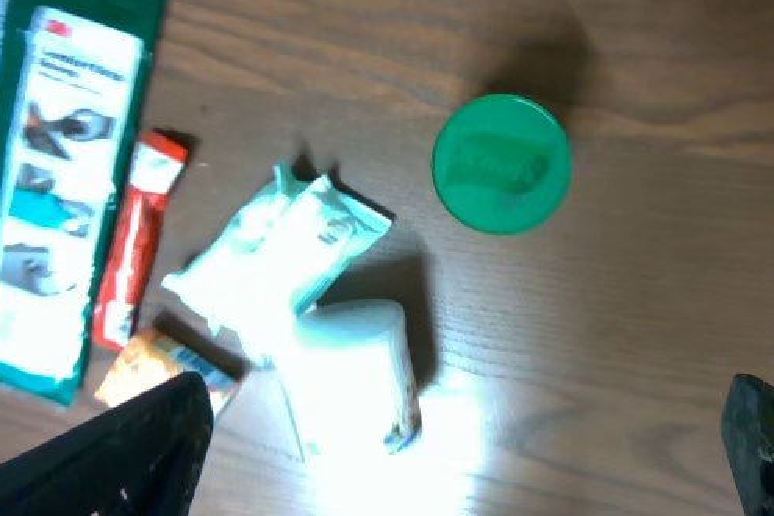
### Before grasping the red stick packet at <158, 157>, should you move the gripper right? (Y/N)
N

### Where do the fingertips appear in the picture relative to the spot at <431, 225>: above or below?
below

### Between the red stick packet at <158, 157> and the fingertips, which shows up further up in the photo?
the red stick packet at <158, 157>

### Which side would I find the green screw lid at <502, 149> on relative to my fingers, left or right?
right

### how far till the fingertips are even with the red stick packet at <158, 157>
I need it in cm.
23.4 cm

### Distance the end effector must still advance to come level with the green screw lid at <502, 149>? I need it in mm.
144 mm

